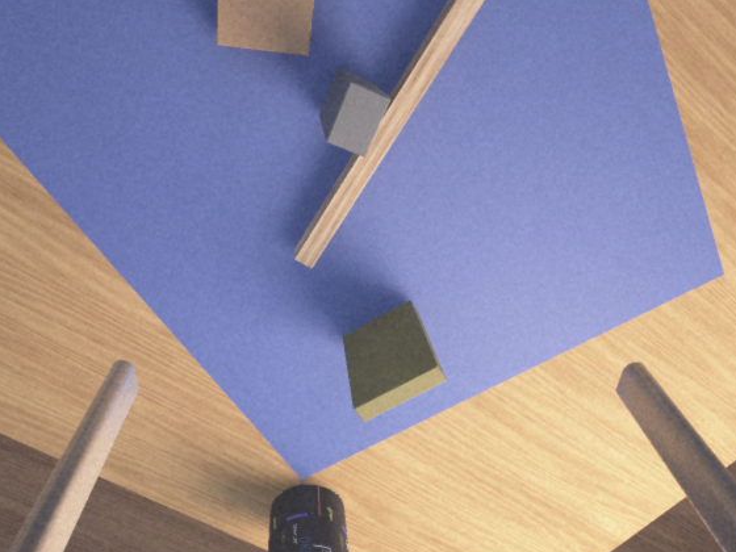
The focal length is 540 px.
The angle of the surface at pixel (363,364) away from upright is 0 degrees.
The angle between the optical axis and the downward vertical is 27 degrees.
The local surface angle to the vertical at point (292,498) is 0 degrees.
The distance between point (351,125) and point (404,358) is 0.170 meters.
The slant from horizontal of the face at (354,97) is 1 degree.
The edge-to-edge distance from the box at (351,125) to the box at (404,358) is 0.145 meters.
